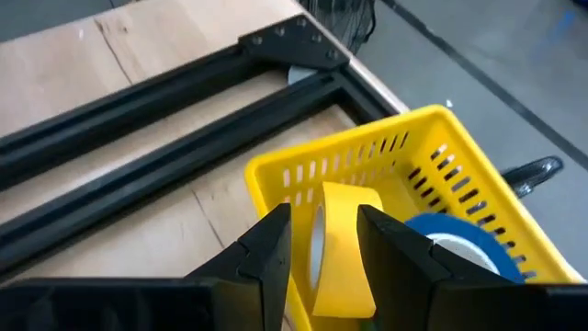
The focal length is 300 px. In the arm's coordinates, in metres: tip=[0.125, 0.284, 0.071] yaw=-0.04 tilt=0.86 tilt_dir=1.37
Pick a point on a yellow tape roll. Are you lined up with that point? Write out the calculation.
Yellow tape roll: at (342, 247)
Spot straight below the gripper: (317, 228)
Gap right in the picture ~ 0.010 m
Gap up in the picture ~ -0.008 m
Picture right, in the arm's axes = (cos(yaw), sin(yaw)) = (cos(-0.04), sin(-0.04)) = (0.999, -0.040)
Picture up, in the arm's axes = (-sin(yaw), cos(yaw)) = (0.040, 0.999)
Move = gap right * picture right + gap up * picture up = 0.010 * (0.999, -0.040) + (-0.008) * (0.040, 0.999) = (0.010, -0.008) m
New position = tip + move = (0.125, 0.284) + (0.010, -0.008) = (0.135, 0.276) m
Length of the move = sqrt(0.010**2 + (-0.008)**2) = 0.013 m
Lined up (within 0.02 m)? 0.013 < 0.02, so yes
